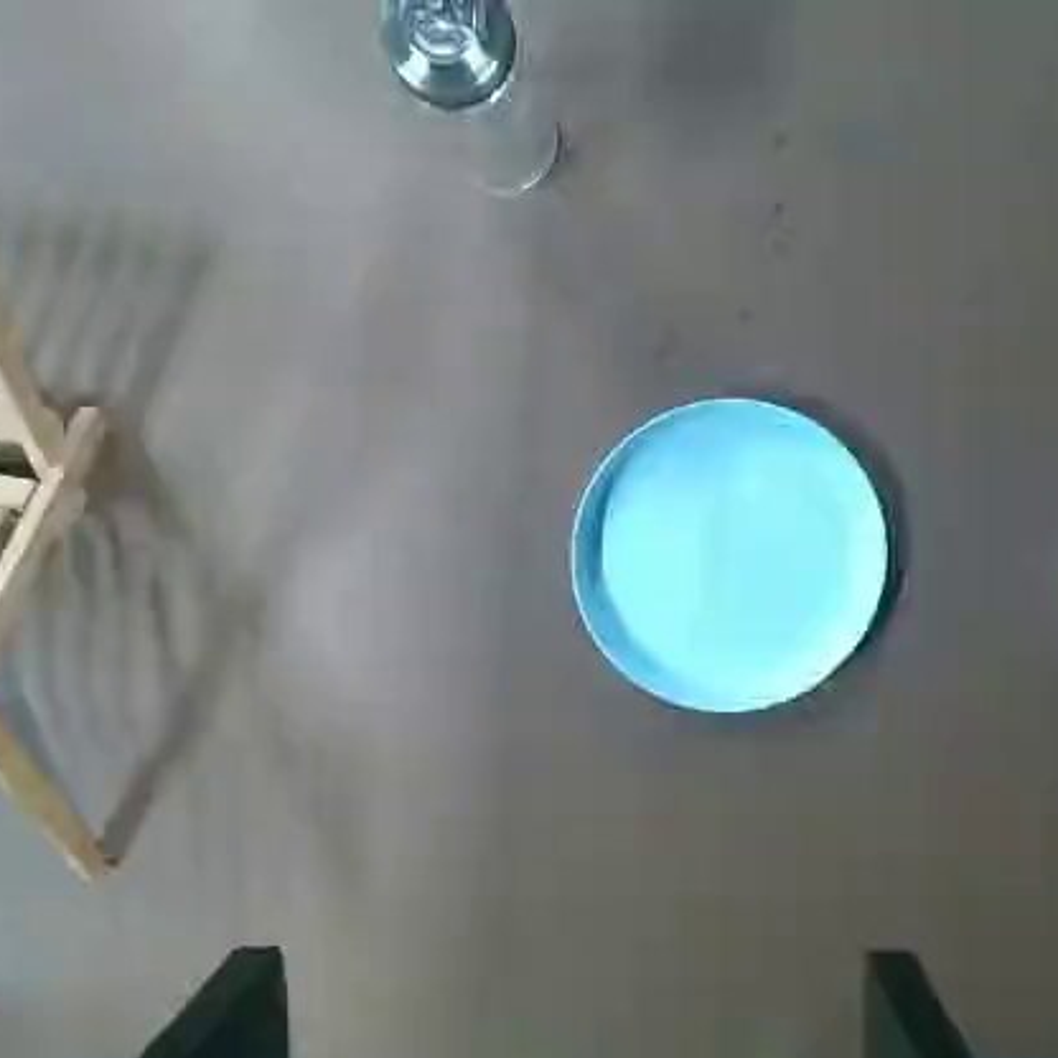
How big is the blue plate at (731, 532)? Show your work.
Actual span ≈ 18.5 cm
Edges: (573, 555), (886, 555)
Span in the image = 886 - 573 = 313 px
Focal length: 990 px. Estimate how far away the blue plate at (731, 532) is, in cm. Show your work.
Depth = focal length × actual span / span in the image = 990 × 18.5 / 313 = 58.5 cm
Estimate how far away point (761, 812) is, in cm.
62.6
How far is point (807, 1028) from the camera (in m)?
0.655
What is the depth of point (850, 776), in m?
0.621
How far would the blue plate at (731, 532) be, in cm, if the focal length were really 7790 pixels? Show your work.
Depth = focal length × actual span / span in the image = 7790 × 18.5 / 313 = 460.4 cm
